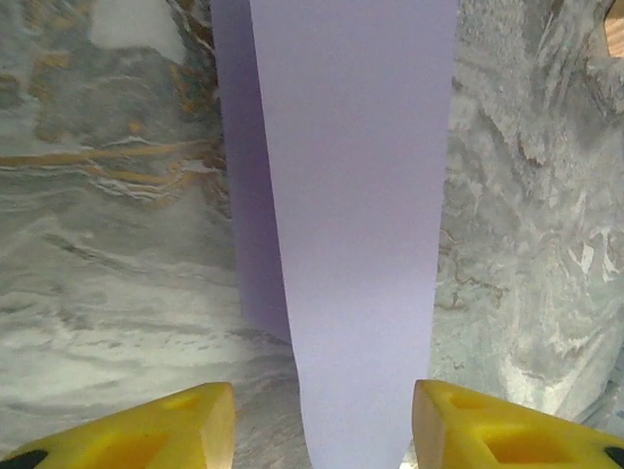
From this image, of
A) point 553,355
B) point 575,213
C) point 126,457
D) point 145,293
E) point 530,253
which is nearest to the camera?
point 126,457

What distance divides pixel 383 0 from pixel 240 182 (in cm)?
6.9

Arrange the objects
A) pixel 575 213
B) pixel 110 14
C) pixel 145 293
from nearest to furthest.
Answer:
pixel 110 14, pixel 145 293, pixel 575 213

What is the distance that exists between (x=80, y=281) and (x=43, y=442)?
0.167 ft

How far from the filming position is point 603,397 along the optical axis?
21.74 inches

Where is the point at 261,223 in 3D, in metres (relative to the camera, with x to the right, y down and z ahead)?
(-0.016, -0.003, 0.138)

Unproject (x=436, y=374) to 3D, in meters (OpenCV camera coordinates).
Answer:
(0.069, 0.078, 0.246)

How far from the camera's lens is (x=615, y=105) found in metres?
0.29

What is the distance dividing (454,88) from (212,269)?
0.397 ft

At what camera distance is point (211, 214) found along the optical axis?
0.13 m

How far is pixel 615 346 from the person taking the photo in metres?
0.51

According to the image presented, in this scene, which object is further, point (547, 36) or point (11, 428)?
point (547, 36)

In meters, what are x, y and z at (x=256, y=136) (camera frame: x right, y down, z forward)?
(-0.016, -0.028, 0.129)

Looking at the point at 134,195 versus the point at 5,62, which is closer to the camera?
the point at 5,62

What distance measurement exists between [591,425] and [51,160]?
26.85 inches

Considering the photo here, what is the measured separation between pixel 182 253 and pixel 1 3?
6.8 centimetres

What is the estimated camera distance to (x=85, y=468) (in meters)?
0.06

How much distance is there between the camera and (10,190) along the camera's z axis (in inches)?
3.75

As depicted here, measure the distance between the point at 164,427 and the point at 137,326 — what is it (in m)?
0.06

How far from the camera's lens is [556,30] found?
0.709 ft

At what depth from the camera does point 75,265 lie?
0.11m

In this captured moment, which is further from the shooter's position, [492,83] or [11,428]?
[492,83]

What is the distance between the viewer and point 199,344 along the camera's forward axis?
0.455 feet
